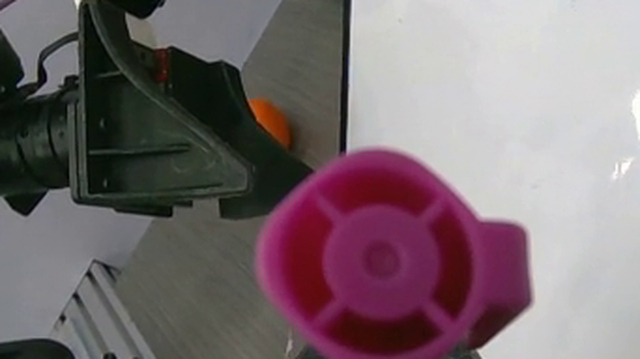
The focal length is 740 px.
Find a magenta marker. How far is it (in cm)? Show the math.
Position in the image: (378, 262)
Endpoints: (313, 345), (460, 198)
Span in pixels = √((460 - 313)² + (345 - 198)²) = 208 px
Physical span ≈ 2.0 cm
Depth = focal length × physical span / span in pixels = 740 × 2.0 / 208 = 7.1 cm
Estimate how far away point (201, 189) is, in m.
0.347
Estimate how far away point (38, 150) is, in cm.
40.1
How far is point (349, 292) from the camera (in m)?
0.067
